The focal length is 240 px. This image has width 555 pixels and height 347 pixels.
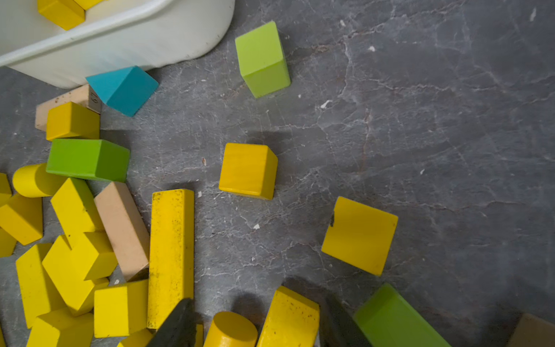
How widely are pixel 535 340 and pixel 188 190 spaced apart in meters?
0.203

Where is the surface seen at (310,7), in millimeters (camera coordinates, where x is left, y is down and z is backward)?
(-25, -122, -198)

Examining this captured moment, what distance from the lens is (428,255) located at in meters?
0.149

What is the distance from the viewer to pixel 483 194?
0.490 ft

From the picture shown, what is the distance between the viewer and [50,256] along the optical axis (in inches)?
7.54

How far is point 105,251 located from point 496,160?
267 mm

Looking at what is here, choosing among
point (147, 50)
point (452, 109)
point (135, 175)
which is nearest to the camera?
point (452, 109)

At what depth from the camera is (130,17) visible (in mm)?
147

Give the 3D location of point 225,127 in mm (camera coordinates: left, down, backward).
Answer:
(43, -35, -195)

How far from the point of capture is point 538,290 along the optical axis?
13.6 cm

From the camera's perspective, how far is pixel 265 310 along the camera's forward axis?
161 mm

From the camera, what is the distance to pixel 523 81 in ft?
0.514

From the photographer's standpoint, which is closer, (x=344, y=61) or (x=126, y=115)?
(x=344, y=61)

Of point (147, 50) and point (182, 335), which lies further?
point (147, 50)

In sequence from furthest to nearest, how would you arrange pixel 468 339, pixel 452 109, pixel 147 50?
pixel 147 50, pixel 452 109, pixel 468 339

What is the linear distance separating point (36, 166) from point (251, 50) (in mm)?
216

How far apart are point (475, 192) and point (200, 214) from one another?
0.178m

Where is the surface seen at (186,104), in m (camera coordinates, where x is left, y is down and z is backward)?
(0.082, -0.057, -0.208)

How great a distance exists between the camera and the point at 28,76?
271 millimetres

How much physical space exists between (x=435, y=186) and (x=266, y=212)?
0.347 ft

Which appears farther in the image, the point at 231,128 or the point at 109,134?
the point at 109,134

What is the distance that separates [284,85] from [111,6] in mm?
230

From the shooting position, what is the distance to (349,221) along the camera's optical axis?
13.2 cm
